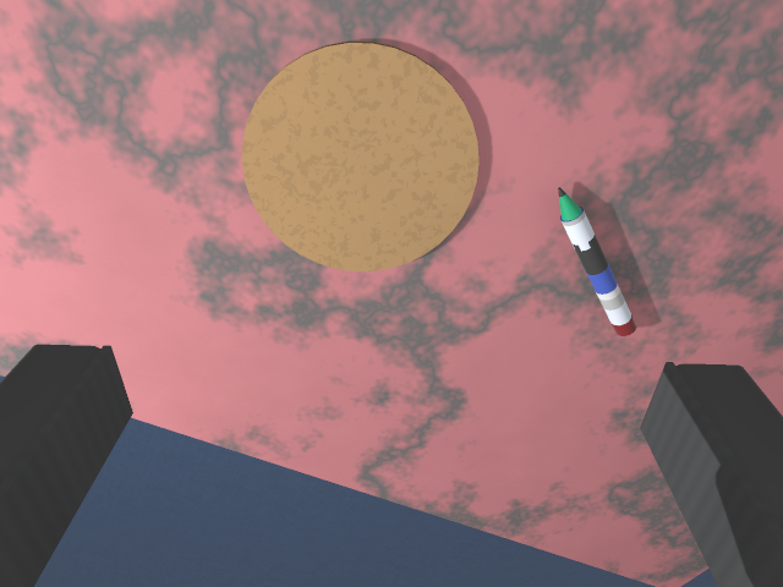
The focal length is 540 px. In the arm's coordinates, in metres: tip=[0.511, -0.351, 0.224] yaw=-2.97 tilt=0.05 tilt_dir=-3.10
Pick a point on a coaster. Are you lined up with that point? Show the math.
Coaster: pixel (360, 157)
Where the gripper would land: (377, 119)
Error right in the image ≈ -0.008 m
Error up in the image ≈ -0.016 m
Image right, in the arm's axes = (cos(yaw), sin(yaw)) = (cos(-2.97), sin(-2.97)) = (-0.985, -0.171)
Image up, in the arm's axes = (-sin(yaw), cos(yaw)) = (0.171, -0.985)
Move = error right × image right + error up × image up = -0.008 × (-0.985, -0.171) + (-0.016) × (0.171, -0.985) = (0.005, 0.017) m
Goal = tip + move = (0.511, -0.351) + (0.005, 0.017) = (0.516, -0.334) m
Length of the move = √(0.005² + 0.017²) = 0.018 m
Lined up (within 0.02 m)? 0.018 < 0.02, so yes
